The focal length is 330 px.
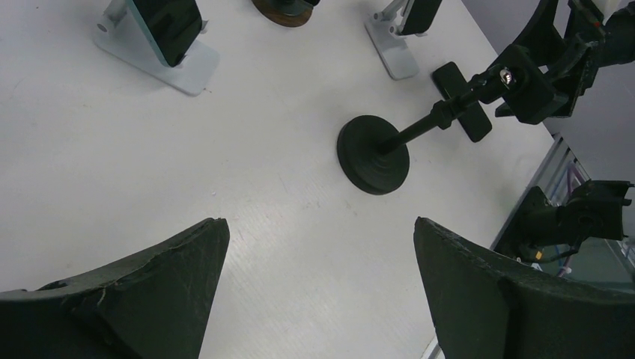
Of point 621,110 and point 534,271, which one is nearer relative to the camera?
point 534,271

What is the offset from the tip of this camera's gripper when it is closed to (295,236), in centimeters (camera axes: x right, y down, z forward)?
(-2.7, 4.2, 21.4)

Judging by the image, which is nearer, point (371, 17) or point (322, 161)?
point (322, 161)

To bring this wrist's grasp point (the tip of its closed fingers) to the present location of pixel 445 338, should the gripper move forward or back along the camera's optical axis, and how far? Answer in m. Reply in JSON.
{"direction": "back", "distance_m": 0.040}

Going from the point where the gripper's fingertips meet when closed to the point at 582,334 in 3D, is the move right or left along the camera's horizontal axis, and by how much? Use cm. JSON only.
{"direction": "right", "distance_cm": 4.4}

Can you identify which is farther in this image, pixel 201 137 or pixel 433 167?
pixel 433 167

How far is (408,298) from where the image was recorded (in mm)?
411

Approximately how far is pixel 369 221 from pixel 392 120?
6.47 inches

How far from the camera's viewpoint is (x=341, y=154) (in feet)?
1.368

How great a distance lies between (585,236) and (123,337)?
1.935 feet

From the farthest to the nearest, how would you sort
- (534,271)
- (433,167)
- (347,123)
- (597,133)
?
(597,133) > (433,167) > (347,123) > (534,271)

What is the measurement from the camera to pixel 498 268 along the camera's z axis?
8.5 centimetres

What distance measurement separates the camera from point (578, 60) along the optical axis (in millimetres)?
336

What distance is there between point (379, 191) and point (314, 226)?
10.3 centimetres

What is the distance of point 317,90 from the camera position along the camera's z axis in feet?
1.425

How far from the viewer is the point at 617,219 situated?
436 mm

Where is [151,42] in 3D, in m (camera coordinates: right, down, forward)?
(-0.144, -0.119, 0.274)

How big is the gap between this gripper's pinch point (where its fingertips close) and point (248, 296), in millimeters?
210

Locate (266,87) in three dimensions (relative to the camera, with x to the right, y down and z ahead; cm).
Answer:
(-6.8, -11.7, 39.9)

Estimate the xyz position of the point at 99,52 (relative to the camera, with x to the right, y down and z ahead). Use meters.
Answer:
(-0.221, -0.130, 0.320)

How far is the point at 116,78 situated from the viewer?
321mm

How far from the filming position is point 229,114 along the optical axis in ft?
1.202

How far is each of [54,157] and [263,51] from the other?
25.3 cm

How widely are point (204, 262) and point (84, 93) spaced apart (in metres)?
0.281

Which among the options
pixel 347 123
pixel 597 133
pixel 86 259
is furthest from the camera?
pixel 597 133

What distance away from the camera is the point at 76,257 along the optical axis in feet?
0.880

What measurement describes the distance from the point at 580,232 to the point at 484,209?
0.131m
